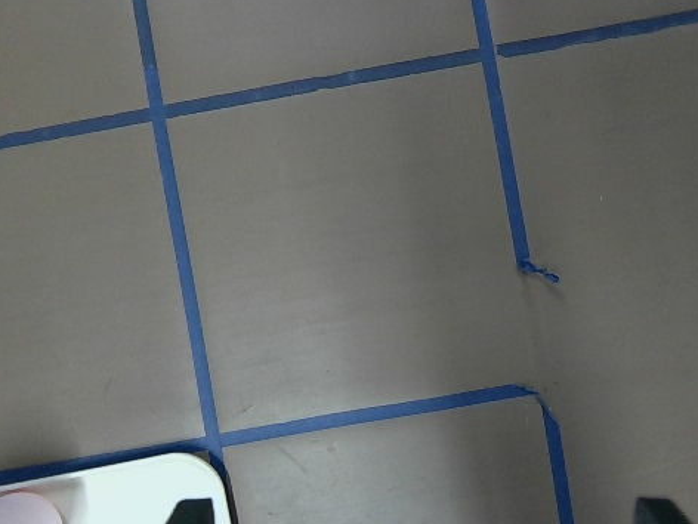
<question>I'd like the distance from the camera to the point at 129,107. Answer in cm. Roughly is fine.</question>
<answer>The depth is 50 centimeters.</answer>
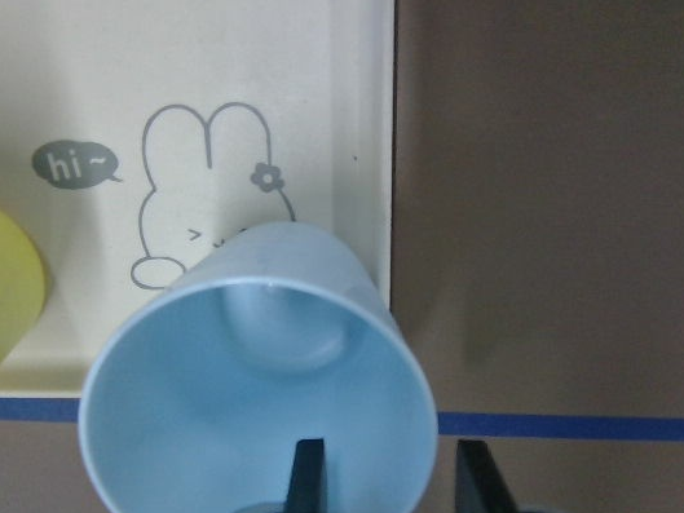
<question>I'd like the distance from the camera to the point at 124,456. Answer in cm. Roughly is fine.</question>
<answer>The depth is 14 centimeters.</answer>
